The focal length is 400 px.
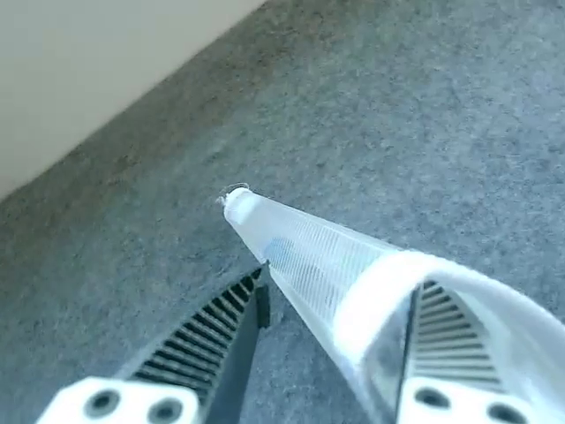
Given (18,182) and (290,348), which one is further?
(18,182)

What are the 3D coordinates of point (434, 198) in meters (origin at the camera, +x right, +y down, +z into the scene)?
(0.118, -0.012, 0.314)

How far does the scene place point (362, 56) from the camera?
387 millimetres

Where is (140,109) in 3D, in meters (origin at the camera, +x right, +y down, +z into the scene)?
(-0.155, -0.113, 0.434)

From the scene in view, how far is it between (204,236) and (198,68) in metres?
0.20

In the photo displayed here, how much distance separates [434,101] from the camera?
347 mm

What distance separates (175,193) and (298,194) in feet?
0.40

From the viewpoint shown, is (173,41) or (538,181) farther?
(173,41)

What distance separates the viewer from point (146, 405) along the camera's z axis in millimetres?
73

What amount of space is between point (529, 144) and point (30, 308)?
45.2cm

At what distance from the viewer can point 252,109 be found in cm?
39.4

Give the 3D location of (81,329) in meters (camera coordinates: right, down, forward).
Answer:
(-0.176, 0.101, 0.349)

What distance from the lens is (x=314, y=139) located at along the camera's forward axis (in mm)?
363

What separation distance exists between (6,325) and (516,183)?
0.46 metres

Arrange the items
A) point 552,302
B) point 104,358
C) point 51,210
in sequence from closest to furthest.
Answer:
point 552,302 < point 104,358 < point 51,210

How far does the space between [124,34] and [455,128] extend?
0.34m

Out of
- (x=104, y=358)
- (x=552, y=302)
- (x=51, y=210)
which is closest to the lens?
(x=552, y=302)

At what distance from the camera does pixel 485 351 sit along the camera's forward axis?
8.5 cm

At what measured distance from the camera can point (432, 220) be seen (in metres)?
0.31

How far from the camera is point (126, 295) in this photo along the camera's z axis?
13.78 inches

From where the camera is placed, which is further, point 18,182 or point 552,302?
point 18,182

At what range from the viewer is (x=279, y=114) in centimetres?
38.4

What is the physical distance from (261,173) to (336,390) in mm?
189
